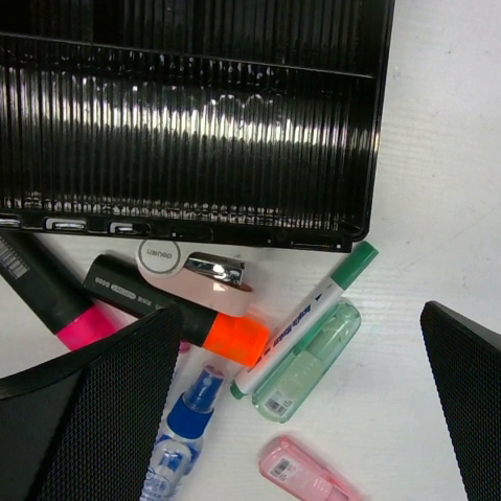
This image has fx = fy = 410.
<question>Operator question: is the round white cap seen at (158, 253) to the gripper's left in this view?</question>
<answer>yes</answer>
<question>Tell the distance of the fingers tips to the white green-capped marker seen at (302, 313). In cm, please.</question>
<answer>About 9.6 centimetres.</answer>
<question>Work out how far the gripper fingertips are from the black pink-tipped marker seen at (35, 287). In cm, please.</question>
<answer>About 15.7 centimetres from the black pink-tipped marker seen at (35, 287).</answer>
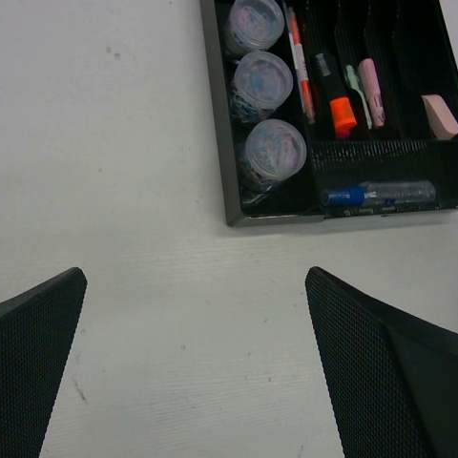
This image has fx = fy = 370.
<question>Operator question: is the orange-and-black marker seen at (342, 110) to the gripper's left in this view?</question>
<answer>no</answer>
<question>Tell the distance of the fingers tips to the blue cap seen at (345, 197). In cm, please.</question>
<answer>About 29.3 centimetres.</answer>
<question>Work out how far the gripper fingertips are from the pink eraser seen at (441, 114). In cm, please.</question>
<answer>About 42.7 centimetres from the pink eraser seen at (441, 114).</answer>
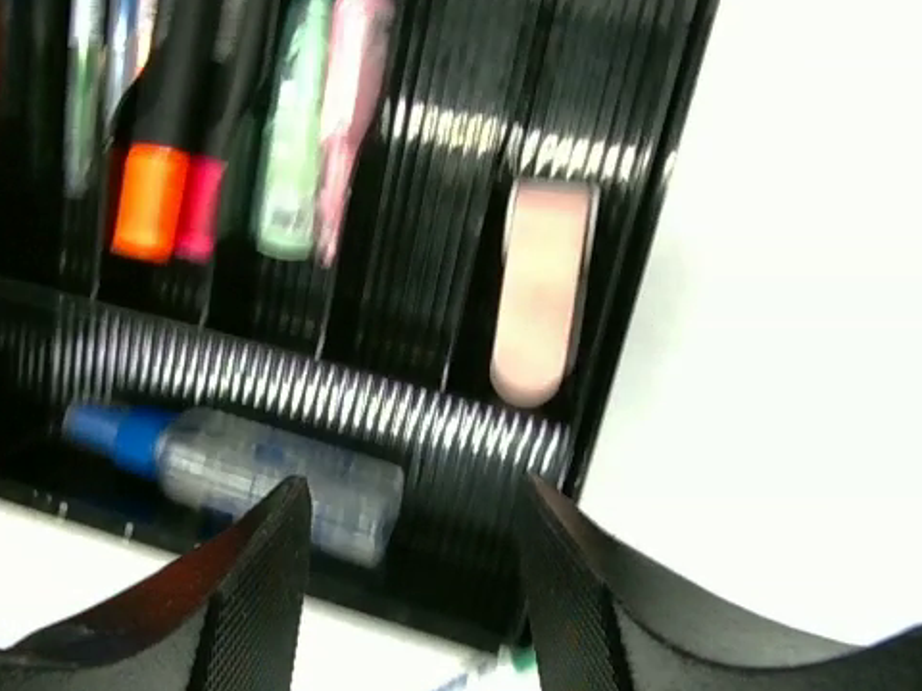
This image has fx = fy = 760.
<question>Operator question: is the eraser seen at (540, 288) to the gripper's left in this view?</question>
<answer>no</answer>
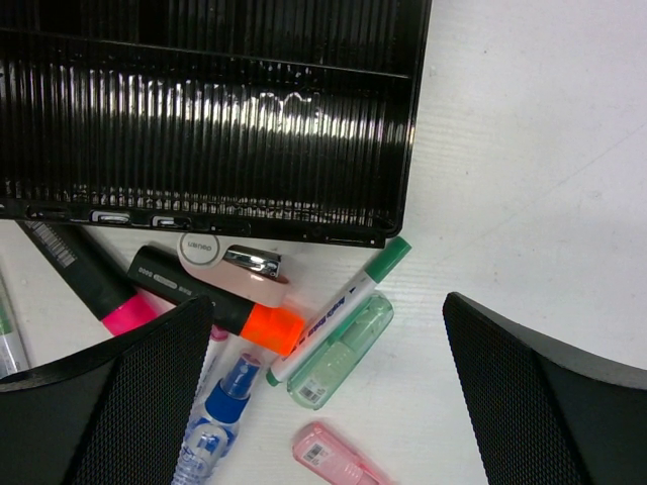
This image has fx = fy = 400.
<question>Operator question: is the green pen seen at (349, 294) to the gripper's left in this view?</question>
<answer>no</answer>
